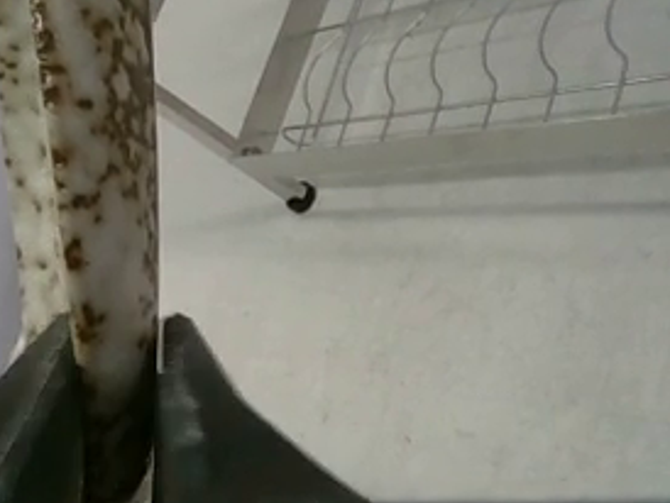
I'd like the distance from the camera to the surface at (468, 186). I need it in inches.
23.4 in
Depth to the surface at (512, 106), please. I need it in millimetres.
598 mm
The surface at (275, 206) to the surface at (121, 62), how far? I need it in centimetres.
61.1 cm
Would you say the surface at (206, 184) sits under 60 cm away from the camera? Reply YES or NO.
NO
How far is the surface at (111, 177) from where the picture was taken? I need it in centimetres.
11.6 cm
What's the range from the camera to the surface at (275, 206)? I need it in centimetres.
72.5 cm
